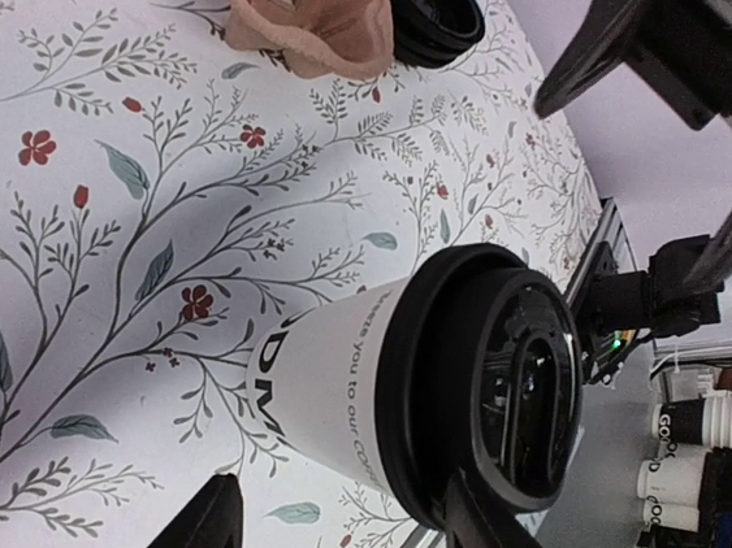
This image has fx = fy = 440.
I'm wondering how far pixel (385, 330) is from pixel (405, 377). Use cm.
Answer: Estimated: 1.5 cm.
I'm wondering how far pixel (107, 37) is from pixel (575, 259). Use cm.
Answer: Estimated: 45.6 cm.
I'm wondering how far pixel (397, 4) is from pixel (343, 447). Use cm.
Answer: Estimated: 25.2 cm.
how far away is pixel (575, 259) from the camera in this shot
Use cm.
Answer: 44.4 cm, roughly.
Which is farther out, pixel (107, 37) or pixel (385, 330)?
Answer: Pixel (107, 37) lies farther out.
